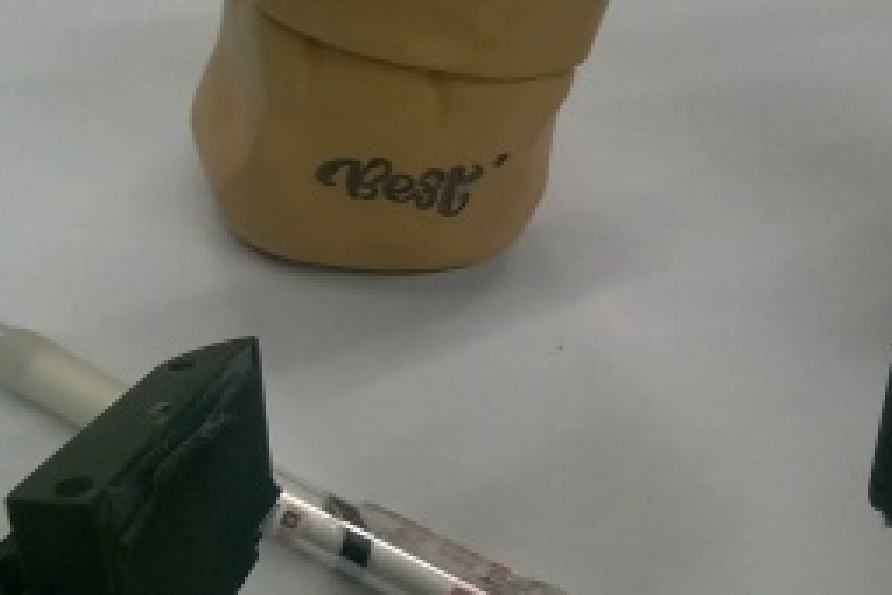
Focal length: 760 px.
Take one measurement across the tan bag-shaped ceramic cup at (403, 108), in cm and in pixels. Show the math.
Real size: about 8.2 cm
Opposite edges: (194, 108), (557, 108)
Apparent size = 557 - 194 = 363 px
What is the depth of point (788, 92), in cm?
29.4
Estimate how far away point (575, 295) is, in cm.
19.9
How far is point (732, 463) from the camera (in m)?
0.180
